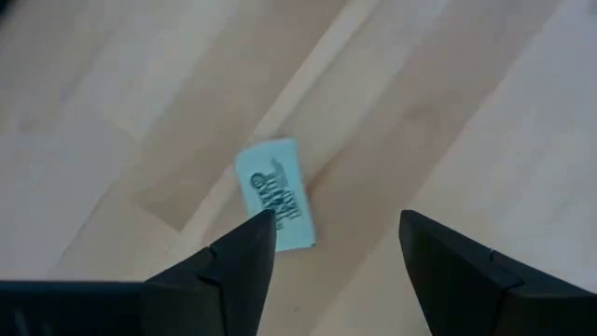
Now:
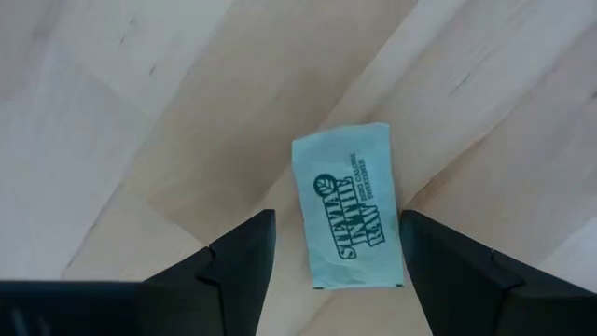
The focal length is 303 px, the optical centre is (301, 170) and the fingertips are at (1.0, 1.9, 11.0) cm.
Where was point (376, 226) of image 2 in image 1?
[293, 204]
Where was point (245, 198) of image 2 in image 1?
[200, 191]
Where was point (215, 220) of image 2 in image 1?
[181, 209]
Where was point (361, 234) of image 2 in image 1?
[283, 211]
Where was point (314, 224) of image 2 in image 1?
[254, 208]
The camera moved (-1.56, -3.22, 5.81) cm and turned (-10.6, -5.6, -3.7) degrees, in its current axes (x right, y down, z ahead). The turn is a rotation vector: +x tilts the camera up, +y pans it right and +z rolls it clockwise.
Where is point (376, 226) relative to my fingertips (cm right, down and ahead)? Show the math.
In image 1: (293, 204)
Lens distortion: small
Without the rotation = (293, 204) rotated by (10.6, 5.6, 3.7) degrees = (322, 148)
Parallax in y = 148 − 226 = -78 px
Pixels from centre = 148 − 170 = -22 px
Depth = (focal length × move down − pixels from centre × move ahead) / parallax = (303 × (-3.22) − (-22) × 5.81) / (-78) = (-975.66 − (-127.82)) / (-78) = -847.84 / (-78) = 10.9 cm
Right of the camera = (x − centre x) × depth / focal length = (376 − 301) × 10.9 / 303 = 2.7 cm
Down from the camera = (y − centre y) × depth / focal length = (226 − 170) × 10.9 / 303 = 2.0 cm
Offset = (right, down, depth) − fingertips = (2.7, 2.0, 10.9) − (1.0, 1.9, 11.0) = (1.7, 0.1, -0.1) cm
If I closed now, would that point be between the fingertips? yes
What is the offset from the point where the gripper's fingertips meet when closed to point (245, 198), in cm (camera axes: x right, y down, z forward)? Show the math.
In image 1: (200, 191)
Lens distortion: small
Without the rotation = (200, 191) rotated by (10.6, 5.6, 3.7) degrees = (232, 129)
Parallax in y = 129 − 198 = -69 px
Pixels from centre = 129 − 170 = -41 px
Depth = (focal length × move down − pixels from centre × move ahead) / parallax = (303 × (-3.22) − (-41) × 5.81) / (-69) = (-975.66 − (-238.21)) / (-69) = -737.45 / (-69) = 10.7 cm
Right of the camera = (x − centre x) × depth / focal length = (245 − 301) × 10.7 / 303 = -2.0 cm
Down from the camera = (y − centre y) × depth / focal length = (198 − 170) × 10.7 / 303 = 1.0 cm
Offset = (right, down, depth) − fingertips = (-2.0, 1.0, 10.7) − (1.0, 1.9, 11.0) = (-3.0, -0.9, -0.3) cm
If I closed now, would that point be between the fingertips? maybe
